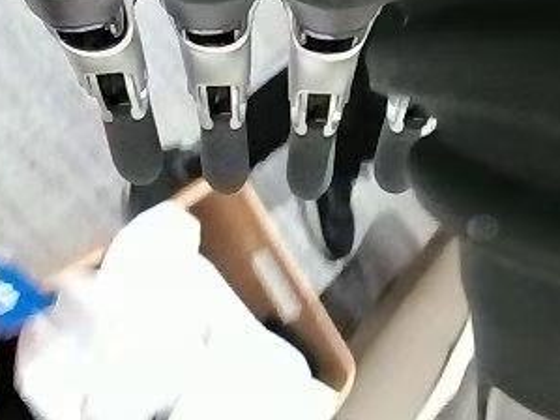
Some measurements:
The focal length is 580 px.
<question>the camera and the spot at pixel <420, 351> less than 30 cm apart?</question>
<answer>No</answer>
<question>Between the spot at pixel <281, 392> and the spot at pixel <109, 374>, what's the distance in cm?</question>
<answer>15.5</answer>
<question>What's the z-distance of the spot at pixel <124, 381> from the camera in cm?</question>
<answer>43.7</answer>
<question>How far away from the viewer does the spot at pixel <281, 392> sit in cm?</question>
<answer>50.2</answer>
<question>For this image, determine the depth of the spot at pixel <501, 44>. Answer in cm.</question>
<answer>5.7</answer>
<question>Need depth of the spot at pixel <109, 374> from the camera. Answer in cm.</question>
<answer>43.5</answer>
